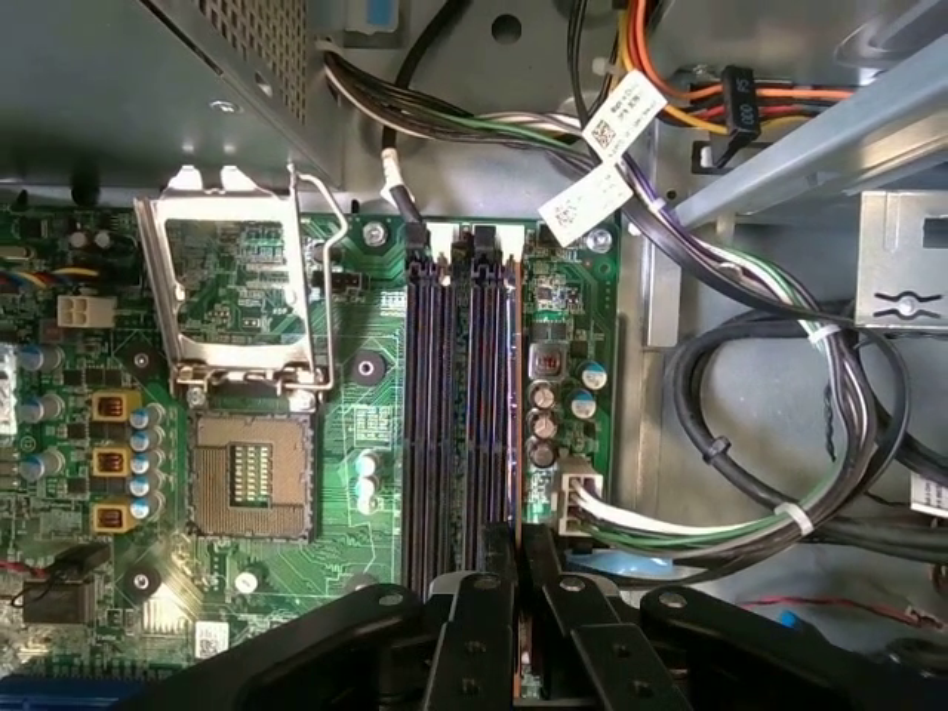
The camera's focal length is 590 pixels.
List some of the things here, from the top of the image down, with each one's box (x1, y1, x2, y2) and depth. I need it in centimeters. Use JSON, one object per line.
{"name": "orange wire", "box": [630, 0, 853, 101], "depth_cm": 15.1}
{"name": "metal CPU socket bracket", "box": [135, 164, 348, 410], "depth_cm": 18.8}
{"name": "green motherboard", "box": [0, 207, 619, 678], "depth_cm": 19.7}
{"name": "white power connector", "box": [56, 295, 116, 329], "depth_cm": 18.0}
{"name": "cylindrical capacitor", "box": [18, 345, 64, 372], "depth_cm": 18.5}
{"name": "cylindrical capacitor", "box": [579, 361, 607, 393], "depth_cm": 18.2}
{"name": "cylindrical capacitor", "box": [529, 382, 555, 409], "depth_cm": 18.0}
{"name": "cylindrical capacitor", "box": [570, 390, 597, 421], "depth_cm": 18.3}
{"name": "cylindrical capacitor", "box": [16, 394, 65, 424], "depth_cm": 18.6}
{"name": "cylindrical capacitor", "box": [129, 403, 164, 430], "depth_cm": 18.8}
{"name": "cylindrical capacitor", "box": [527, 410, 558, 438], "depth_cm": 18.0}
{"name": "cylindrical capacitor", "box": [129, 428, 163, 453], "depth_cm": 18.7}
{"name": "cylindrical capacitor", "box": [527, 438, 557, 468], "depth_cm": 18.1}
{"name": "cylindrical capacitor", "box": [19, 449, 65, 481], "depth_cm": 19.2}
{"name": "cylindrical capacitor", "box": [130, 450, 163, 475], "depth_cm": 18.9}
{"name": "cylindrical capacitor", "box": [356, 450, 381, 477], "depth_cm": 18.8}
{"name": "white power connector", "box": [551, 456, 603, 538], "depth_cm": 18.6}
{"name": "cylindrical capacitor", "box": [129, 492, 163, 521], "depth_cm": 18.8}
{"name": "cylindrical capacitor", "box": [234, 570, 259, 594], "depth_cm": 19.4}
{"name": "red wire", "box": [739, 597, 926, 628], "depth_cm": 20.2}

